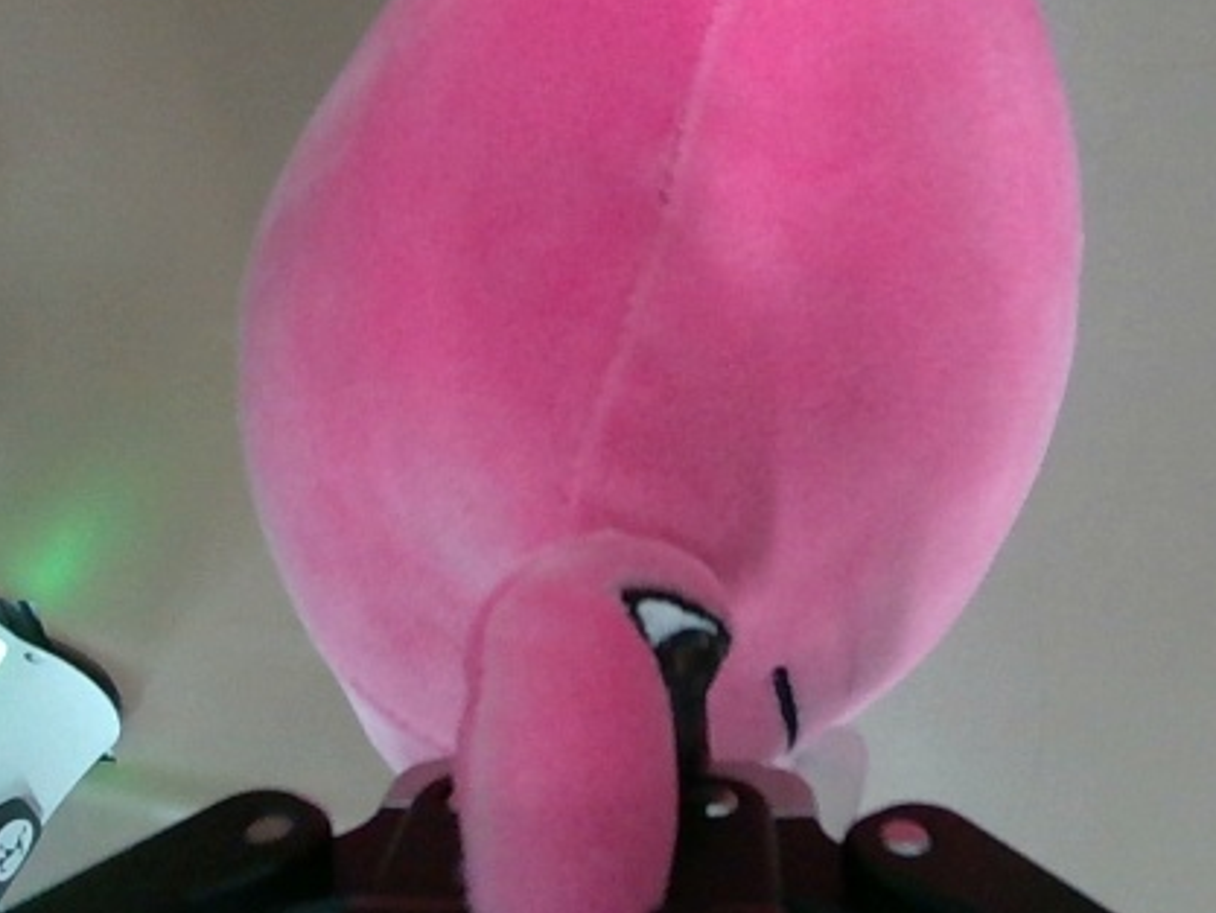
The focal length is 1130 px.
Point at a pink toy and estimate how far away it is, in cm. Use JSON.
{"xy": [666, 269], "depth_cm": 14.7}
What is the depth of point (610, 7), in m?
0.16
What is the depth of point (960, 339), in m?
0.16
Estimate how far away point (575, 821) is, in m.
0.10
